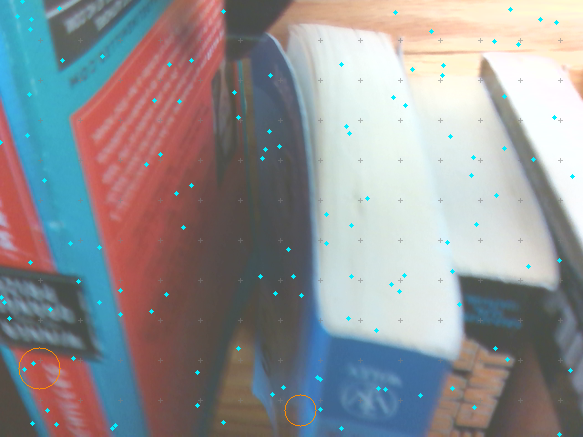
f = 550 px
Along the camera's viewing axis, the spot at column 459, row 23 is 194 millimetres out.
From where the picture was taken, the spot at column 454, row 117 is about 173 millimetres away.
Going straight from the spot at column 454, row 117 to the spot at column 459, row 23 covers 43 millimetres.
